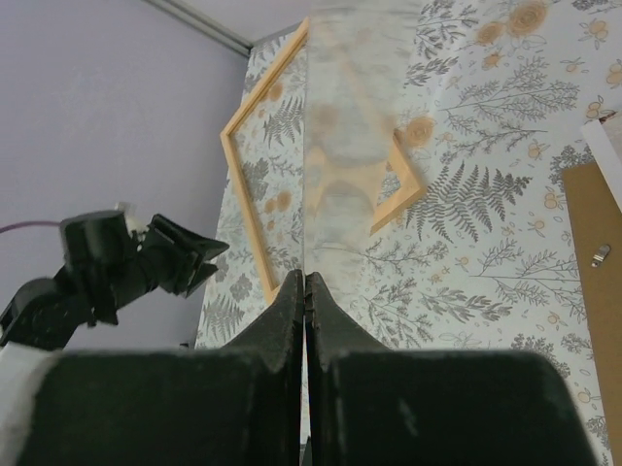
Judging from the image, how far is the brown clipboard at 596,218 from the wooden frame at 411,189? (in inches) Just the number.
7.8
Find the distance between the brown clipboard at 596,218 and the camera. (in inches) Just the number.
14.2
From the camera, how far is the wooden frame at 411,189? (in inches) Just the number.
19.3
